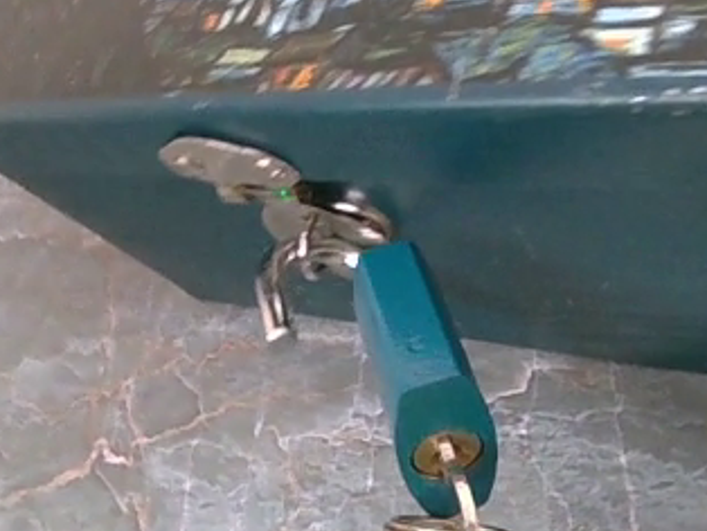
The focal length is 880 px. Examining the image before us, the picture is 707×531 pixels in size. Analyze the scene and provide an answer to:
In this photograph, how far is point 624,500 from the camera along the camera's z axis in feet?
0.435

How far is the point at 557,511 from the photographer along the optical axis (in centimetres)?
13.8

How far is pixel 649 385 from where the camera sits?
13.9 centimetres

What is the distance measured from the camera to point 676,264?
0.104 meters

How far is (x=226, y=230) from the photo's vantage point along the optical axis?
158 millimetres

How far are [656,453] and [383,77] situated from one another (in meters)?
0.077

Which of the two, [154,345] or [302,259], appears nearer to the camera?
[302,259]

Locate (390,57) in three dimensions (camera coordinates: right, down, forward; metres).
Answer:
(0.004, -0.023, 0.096)

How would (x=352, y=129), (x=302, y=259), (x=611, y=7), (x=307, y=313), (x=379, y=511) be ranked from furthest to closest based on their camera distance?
(x=307, y=313) > (x=379, y=511) > (x=302, y=259) > (x=352, y=129) > (x=611, y=7)

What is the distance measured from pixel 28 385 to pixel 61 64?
12.0cm

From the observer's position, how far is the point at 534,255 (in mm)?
118

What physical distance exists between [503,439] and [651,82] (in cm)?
8.9

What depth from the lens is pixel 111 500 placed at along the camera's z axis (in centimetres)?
19.9

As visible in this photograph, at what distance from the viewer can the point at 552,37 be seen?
8.3 cm

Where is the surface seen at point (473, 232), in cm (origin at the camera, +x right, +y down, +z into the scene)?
(1.6, -0.4, 11.8)

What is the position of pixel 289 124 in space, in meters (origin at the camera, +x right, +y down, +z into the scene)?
(-0.007, -0.017, 0.107)

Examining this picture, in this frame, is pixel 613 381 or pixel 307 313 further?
pixel 307 313

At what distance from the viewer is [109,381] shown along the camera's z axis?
219mm

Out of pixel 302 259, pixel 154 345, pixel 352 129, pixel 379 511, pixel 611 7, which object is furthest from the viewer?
pixel 154 345

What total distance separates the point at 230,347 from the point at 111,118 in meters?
0.084

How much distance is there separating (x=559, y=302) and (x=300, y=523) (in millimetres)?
69

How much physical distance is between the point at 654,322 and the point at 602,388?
2.4cm

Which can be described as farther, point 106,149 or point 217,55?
point 106,149
